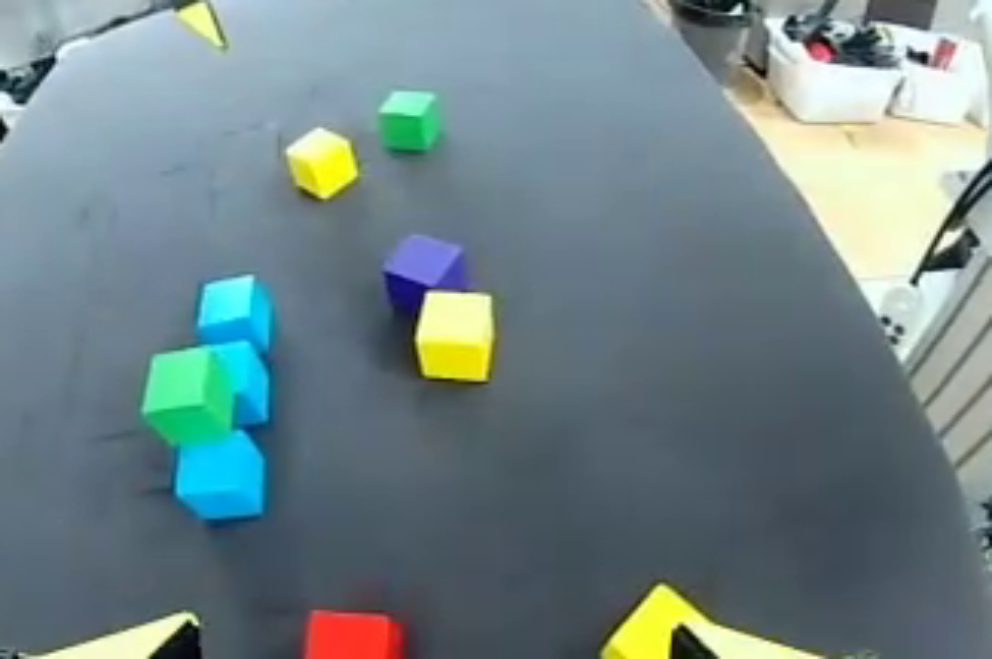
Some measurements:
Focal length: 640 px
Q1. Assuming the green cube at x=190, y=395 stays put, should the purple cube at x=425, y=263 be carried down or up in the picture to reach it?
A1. down

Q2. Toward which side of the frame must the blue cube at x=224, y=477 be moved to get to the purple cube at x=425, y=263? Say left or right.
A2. right

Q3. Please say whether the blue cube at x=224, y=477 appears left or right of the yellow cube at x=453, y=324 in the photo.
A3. left

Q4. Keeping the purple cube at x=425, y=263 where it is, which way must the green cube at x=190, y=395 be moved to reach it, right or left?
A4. right

